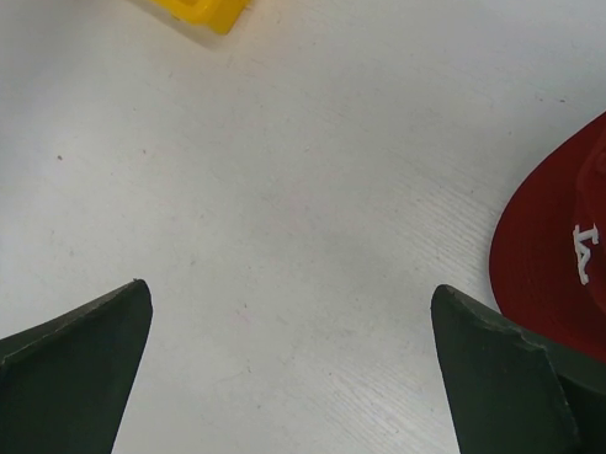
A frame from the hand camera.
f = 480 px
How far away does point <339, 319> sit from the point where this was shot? ~16.2 inches.
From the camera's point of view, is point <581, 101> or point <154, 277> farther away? Point <154, 277>.
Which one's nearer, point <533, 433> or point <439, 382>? Point <533, 433>.
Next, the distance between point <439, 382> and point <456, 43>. ~11.0 inches.
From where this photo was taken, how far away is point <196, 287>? ~17.9 inches.
